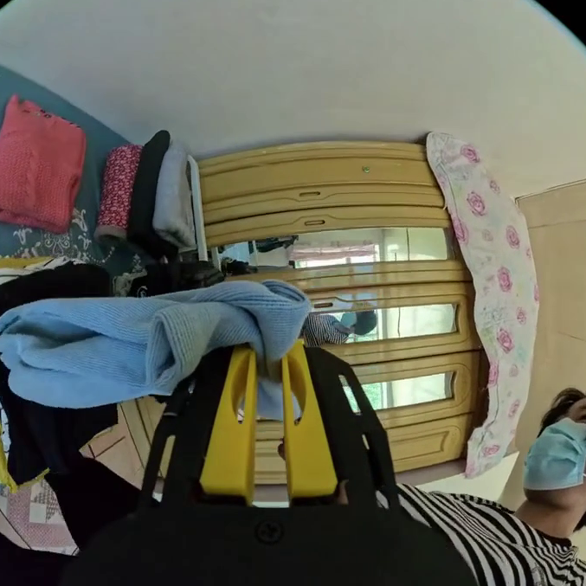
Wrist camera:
Question: Is the spot at column 442, row 363 more remote from the camera than the spot at column 144, row 175?
Answer: Yes

Question: Estimate how far from the lens the spot at column 242, row 215 is.
Answer: 1.26m

Question: In the actual world, the spot at column 318, row 260 is how far from the spot at column 442, row 363?
Answer: 1.01m

Question: what is distance of the spot at column 318, row 260 to the camera
Answer: 1.35m

Question: If I'm looking through this camera, how far away is the spot at column 318, row 182?
Answer: 1.25m

Question: Can you tell how far the spot at column 254, row 240 is from the camera?
Answer: 1.28m

Question: I want to know how far the spot at column 437, row 479 is from the camera.
Answer: 1.32m

